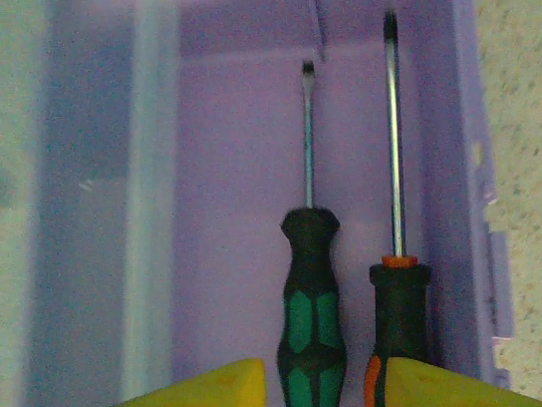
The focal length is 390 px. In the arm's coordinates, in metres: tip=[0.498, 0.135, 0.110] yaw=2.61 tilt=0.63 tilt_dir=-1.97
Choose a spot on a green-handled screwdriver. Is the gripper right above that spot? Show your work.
Green-handled screwdriver: at (313, 339)
Where the gripper would land: (340, 345)
Offset right in the picture ~ -0.010 m
Offset up in the picture ~ 0.002 m
Picture right, in the arm's axes = (cos(yaw), sin(yaw)) = (cos(2.61), sin(2.61)) = (-0.862, 0.507)
Picture up, in the arm's axes = (-sin(yaw), cos(yaw)) = (-0.507, -0.862)
Move = offset right * picture right + offset up * picture up = -0.010 * (-0.862, 0.507) + 0.002 * (-0.507, -0.862) = (0.008, -0.007) m
Goal = tip + move = (0.498, 0.135) + (0.008, -0.007) = (0.506, 0.128) m
Distance to move = sqrt(0.008**2 + (-0.007)**2) = 0.011 m
Lined up (within 0.02 m)? 0.011 < 0.02, so yes
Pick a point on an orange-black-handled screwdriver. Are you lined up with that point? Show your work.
Orange-black-handled screwdriver: at (398, 299)
Where the gripper would land: (340, 345)
Offset right in the picture ~ 0.024 m
Offset up in the picture ~ 0.019 m
Picture right, in the arm's axes = (cos(yaw), sin(yaw)) = (cos(2.61), sin(2.61)) = (-0.862, 0.507)
Picture up, in the arm's axes = (-sin(yaw), cos(yaw)) = (-0.507, -0.862)
Move = offset right * picture right + offset up * picture up = 0.024 * (-0.862, 0.507) + 0.019 * (-0.507, -0.862) = (-0.030, -0.004) m
Goal = tip + move = (0.498, 0.135) + (-0.030, -0.004) = (0.468, 0.131) m
Distance to move = sqrt((-0.030)**2 + (-0.004)**2) = 0.030 m
Lined up (within 0.02 m)? 0.030 >= 0.02, so no
